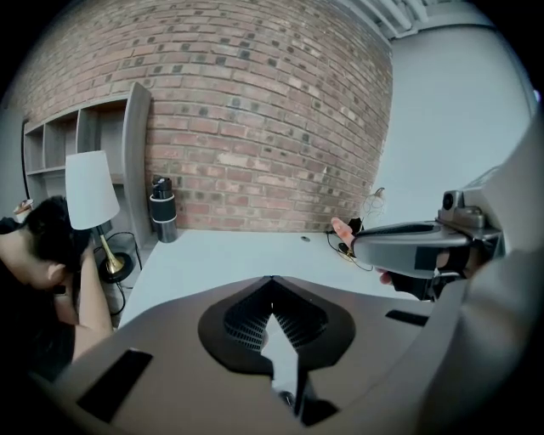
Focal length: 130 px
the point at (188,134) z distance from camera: 391 millimeters
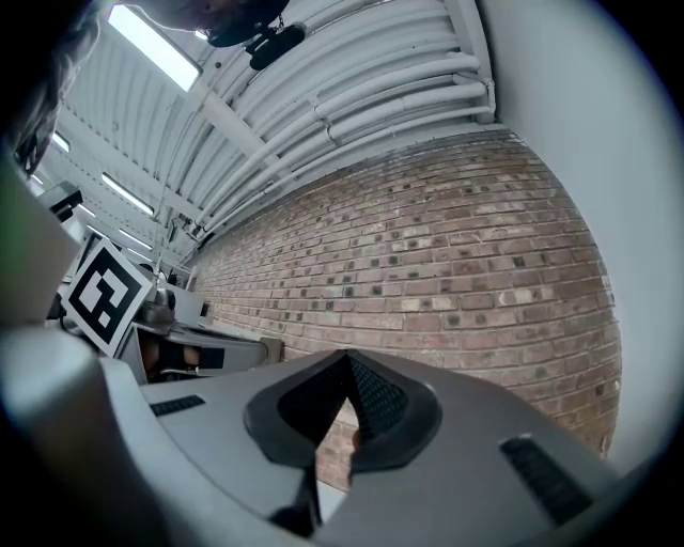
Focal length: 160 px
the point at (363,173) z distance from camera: 953 millimeters
